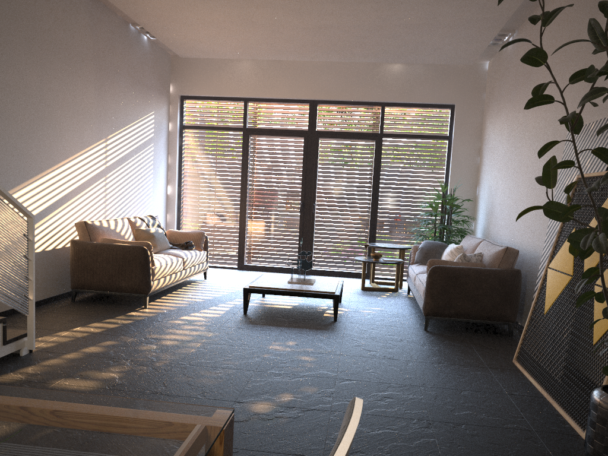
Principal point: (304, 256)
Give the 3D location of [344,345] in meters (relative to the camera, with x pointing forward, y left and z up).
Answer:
(4.70, -0.36, -0.79)

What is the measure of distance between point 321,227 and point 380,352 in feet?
15.2

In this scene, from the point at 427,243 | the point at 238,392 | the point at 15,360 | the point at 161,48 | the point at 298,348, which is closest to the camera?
the point at 238,392

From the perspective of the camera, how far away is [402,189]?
28.6ft

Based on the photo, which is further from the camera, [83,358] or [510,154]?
[510,154]

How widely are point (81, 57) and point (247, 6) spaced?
2009 mm

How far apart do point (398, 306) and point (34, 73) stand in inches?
189

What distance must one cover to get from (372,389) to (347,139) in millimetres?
5856

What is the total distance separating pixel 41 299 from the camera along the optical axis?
18.5 ft

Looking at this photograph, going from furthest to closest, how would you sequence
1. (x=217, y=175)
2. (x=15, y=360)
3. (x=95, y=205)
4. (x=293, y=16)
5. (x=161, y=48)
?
(x=217, y=175)
(x=161, y=48)
(x=95, y=205)
(x=293, y=16)
(x=15, y=360)

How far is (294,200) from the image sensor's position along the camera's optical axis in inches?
353

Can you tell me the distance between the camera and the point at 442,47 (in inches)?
281

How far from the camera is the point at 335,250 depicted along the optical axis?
8.97m

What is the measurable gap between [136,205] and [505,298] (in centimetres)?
533

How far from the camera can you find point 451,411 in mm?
3334

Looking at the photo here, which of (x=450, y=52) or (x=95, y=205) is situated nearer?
(x=95, y=205)

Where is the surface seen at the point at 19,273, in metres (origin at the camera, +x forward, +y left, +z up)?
(3.76, 2.04, -0.12)

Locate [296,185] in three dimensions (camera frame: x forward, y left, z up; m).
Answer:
(8.93, 0.13, 1.21)

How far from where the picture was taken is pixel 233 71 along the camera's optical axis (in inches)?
342

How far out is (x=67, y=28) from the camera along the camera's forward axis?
19.0 feet

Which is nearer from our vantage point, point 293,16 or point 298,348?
point 298,348

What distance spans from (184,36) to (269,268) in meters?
3.85

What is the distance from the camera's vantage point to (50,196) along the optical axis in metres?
5.66
